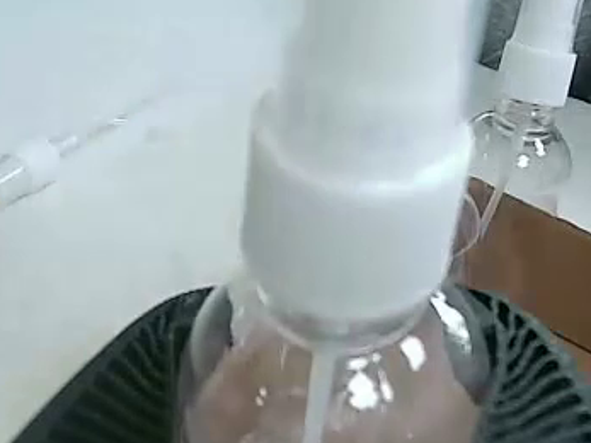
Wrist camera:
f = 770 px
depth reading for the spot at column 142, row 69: 19.4 in
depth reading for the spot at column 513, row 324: 4.3 in
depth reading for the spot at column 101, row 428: 3.8 in
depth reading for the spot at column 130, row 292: 13.5 in
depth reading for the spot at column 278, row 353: 4.0 in
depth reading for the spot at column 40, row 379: 12.0 in
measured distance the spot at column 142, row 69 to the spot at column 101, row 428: 16.7 in
